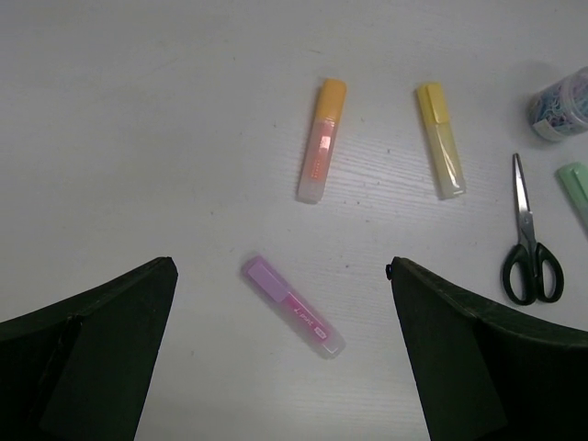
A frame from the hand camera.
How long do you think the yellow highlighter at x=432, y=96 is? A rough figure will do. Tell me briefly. Best guess, 12 cm.
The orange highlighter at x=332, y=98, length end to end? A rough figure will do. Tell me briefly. Around 12 cm long.
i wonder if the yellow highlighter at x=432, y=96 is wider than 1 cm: Yes
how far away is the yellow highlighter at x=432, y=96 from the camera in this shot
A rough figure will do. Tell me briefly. Around 35 cm.
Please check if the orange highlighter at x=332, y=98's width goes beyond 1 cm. Yes
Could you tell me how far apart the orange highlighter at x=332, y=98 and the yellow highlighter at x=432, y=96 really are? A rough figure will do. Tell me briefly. Best guess: 10 cm.
